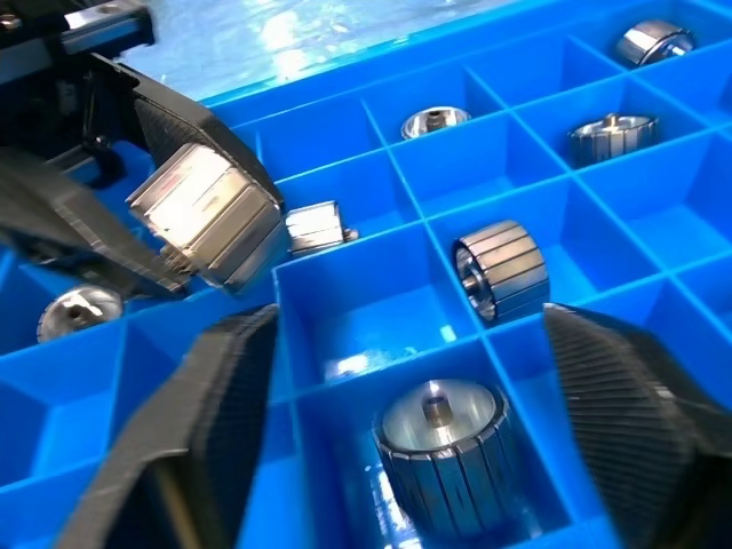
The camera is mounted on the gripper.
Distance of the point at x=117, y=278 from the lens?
about 10.2 cm
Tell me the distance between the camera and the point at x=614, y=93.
about 18.1 cm
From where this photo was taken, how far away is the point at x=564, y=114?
about 18.2 cm
